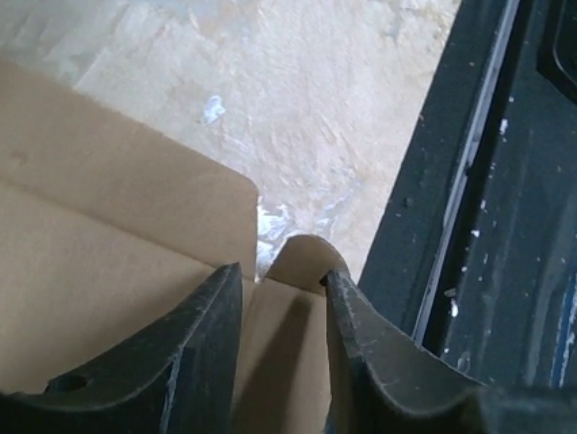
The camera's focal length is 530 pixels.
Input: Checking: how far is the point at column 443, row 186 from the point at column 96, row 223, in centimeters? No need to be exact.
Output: 14 cm or so.
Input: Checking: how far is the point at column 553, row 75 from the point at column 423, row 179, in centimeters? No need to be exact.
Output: 11 cm or so.
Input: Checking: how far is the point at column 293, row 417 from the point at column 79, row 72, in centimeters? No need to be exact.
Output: 11 cm or so.
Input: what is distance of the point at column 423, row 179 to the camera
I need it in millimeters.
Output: It's roughly 206 mm from the lens.
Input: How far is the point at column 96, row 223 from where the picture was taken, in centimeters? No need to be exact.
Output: Roughly 14 cm.
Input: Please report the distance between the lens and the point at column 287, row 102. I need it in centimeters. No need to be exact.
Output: Looks like 18 cm.
